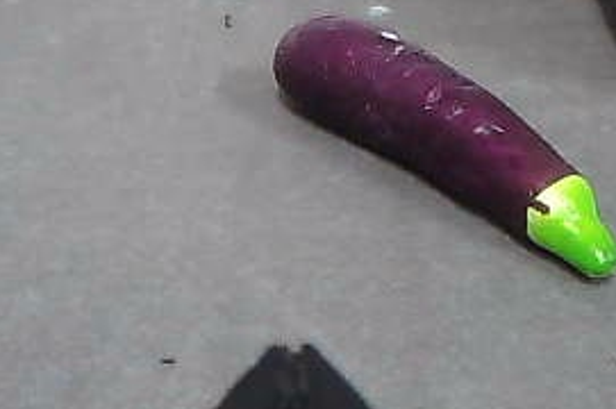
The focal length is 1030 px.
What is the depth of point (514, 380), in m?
0.295
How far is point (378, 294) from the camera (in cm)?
32.7
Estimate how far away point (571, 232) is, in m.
0.327
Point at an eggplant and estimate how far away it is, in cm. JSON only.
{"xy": [444, 137], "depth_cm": 35.9}
